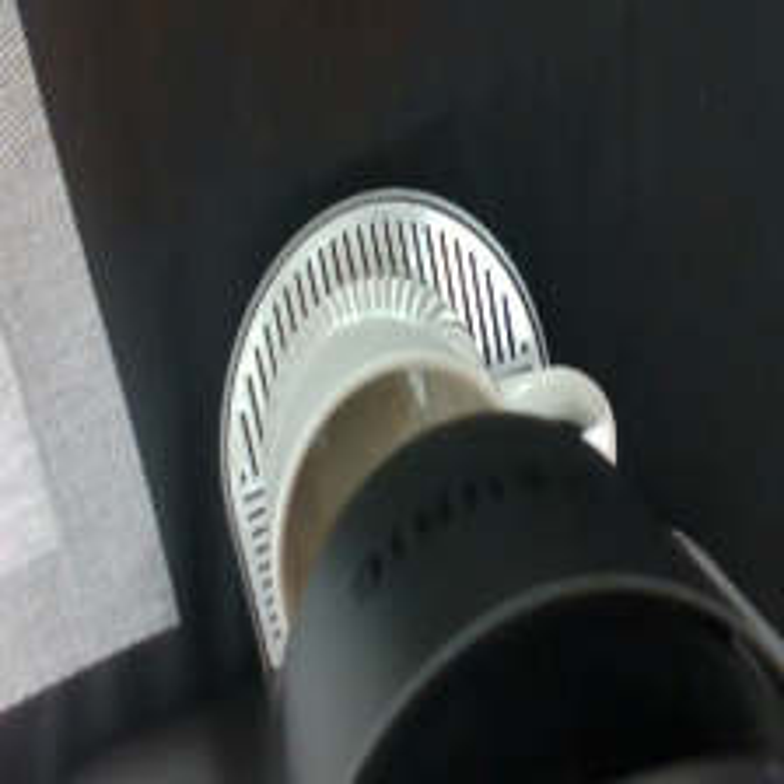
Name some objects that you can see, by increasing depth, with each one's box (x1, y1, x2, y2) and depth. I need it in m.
- black Keurig coffee maker: [224, 192, 784, 784]; 0.160 m
- white mug: [266, 280, 616, 630]; 0.284 m
- gray placemat: [0, 0, 178, 710]; 0.395 m

